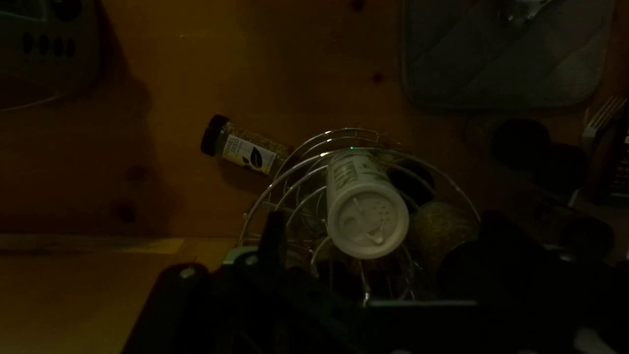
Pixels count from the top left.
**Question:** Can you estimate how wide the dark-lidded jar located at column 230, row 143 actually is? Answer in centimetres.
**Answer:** 3.8

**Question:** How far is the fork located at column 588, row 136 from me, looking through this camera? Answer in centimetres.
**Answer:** 40.0

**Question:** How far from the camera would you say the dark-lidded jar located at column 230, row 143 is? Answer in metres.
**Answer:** 0.370

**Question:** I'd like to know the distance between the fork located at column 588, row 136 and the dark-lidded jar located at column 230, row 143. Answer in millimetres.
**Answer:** 391

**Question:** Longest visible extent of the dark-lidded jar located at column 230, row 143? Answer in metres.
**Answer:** 0.085

